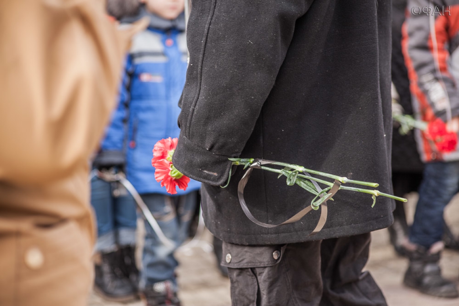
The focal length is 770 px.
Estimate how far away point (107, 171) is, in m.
2.774
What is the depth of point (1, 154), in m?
1.274
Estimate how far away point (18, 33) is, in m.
1.279
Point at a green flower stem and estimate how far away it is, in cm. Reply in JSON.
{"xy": [342, 187], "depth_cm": 163.8}
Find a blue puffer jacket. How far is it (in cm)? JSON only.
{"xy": [149, 101], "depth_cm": 270.6}
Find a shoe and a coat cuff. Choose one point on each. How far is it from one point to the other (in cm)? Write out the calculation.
Shoe: pixel (113, 279), depth ≈ 279.1 cm
Coat cuff: pixel (200, 163), depth ≈ 164.5 cm
Difference in the image plane ≈ 56.3 cm
Depth difference = 279.1 - 164.5 = 114.6 cm
Total distance = sqrt(difference in the image plane^2 + depth difference^2) = sqrt(56.3^2 + 114.6^2) = 127.7 cm
